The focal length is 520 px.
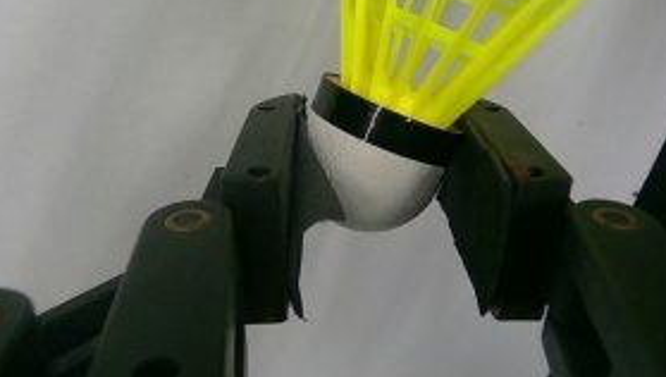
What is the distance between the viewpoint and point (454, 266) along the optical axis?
0.520ft

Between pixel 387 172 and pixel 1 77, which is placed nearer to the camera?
pixel 387 172

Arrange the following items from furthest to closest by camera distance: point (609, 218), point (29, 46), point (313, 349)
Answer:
1. point (313, 349)
2. point (29, 46)
3. point (609, 218)

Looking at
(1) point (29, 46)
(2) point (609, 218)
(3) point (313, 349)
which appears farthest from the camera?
(3) point (313, 349)

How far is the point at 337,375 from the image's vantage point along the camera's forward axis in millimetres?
162

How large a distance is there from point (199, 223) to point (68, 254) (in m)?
0.091

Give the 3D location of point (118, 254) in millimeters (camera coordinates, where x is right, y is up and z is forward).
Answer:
(-61, -19, 149)

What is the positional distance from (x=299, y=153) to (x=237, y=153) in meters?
0.014

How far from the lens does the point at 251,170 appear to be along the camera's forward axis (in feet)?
0.270

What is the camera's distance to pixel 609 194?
15.8 centimetres

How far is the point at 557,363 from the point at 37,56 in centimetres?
14.1

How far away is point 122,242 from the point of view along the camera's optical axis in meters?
0.149

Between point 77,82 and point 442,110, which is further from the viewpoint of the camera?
point 77,82

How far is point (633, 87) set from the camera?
152 mm

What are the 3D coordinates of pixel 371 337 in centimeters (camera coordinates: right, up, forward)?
(1.2, -4.6, 16.1)

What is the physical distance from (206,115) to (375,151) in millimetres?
73

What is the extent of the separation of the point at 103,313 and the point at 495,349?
0.129m

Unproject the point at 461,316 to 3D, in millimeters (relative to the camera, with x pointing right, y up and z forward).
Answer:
(40, -40, 162)

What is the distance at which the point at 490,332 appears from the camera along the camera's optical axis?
164 millimetres

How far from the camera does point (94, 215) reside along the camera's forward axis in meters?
0.147

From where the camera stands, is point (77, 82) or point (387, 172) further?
point (77, 82)

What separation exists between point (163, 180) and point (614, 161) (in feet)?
0.441

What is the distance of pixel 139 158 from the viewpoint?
0.145 m
